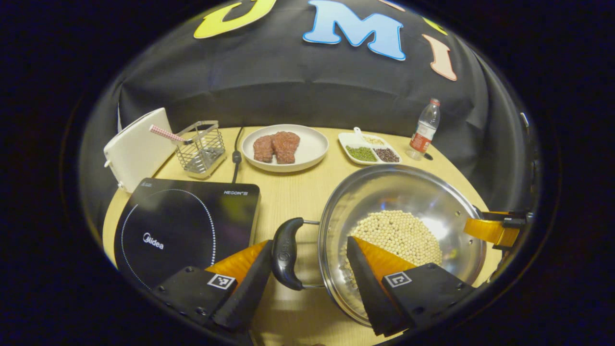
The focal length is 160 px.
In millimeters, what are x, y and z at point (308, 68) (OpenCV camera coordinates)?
(-1, -372, 363)

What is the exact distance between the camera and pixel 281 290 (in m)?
0.140

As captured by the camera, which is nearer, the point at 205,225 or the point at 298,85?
the point at 205,225

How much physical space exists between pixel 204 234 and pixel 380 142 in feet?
1.640

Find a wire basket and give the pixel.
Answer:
[202, 148]

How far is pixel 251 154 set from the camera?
1.150ft

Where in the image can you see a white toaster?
[137, 146]

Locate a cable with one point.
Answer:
[235,155]

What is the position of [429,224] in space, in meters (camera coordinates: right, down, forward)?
(0.216, 0.097, 0.199)

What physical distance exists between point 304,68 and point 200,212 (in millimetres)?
490

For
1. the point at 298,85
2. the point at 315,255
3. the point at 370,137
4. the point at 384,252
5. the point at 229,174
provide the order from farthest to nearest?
the point at 370,137
the point at 298,85
the point at 229,174
the point at 315,255
the point at 384,252

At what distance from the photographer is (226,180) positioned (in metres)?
0.291

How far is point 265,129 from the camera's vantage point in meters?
0.422

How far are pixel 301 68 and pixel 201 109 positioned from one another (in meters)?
0.383

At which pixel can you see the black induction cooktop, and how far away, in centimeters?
(187, 225), 14.1 centimeters

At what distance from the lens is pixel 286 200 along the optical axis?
0.265m

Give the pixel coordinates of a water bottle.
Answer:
(423, 130)

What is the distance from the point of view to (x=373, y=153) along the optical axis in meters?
0.373

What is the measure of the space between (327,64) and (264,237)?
20.80 inches

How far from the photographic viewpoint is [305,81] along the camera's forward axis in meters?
0.395

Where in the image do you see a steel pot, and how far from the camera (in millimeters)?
(408, 192), 227 millimeters

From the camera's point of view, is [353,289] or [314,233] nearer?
[353,289]

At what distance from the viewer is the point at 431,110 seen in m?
0.298
